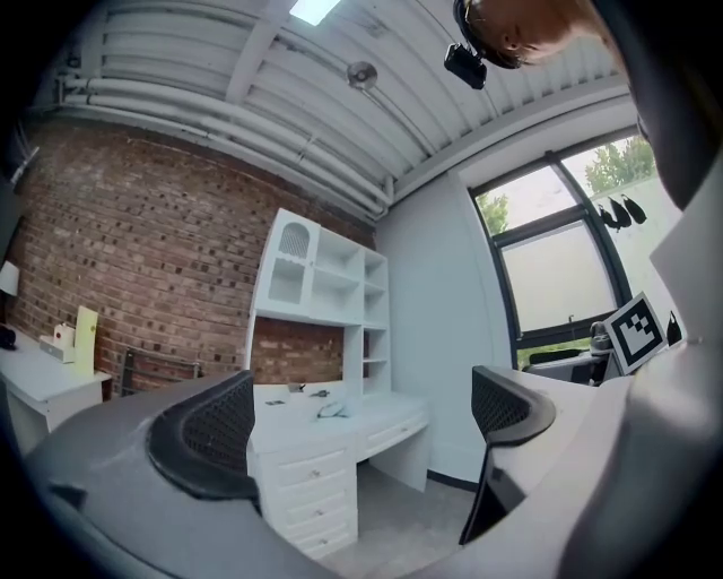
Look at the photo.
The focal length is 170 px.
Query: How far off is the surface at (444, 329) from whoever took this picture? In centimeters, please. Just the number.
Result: 116.6
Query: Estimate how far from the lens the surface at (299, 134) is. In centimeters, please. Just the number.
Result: 122.2
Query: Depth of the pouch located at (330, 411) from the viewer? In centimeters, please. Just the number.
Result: 69.4
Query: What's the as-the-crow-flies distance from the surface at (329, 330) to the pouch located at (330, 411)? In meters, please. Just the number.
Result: 0.711
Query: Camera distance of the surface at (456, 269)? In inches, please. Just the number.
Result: 47.7
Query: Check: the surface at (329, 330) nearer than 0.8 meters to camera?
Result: nope
